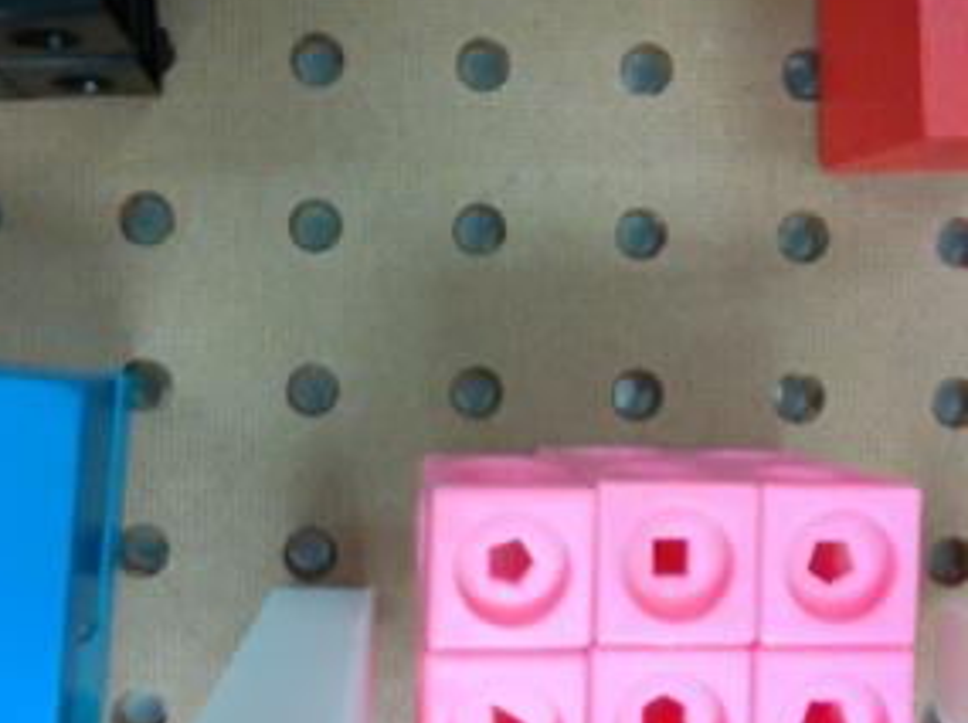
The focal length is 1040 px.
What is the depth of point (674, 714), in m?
0.13
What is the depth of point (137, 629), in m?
0.16
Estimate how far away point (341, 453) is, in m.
0.16
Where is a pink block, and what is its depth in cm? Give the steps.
Location: (490, 704)
Opposite edges: (419, 706), (582, 706)
Span in the image = 582 − 419 = 163 px
Physical span ≈ 1.9 cm
Depth = focal length × physical span / span in the image = 1040 × 1.9 / 163 = 12.1 cm
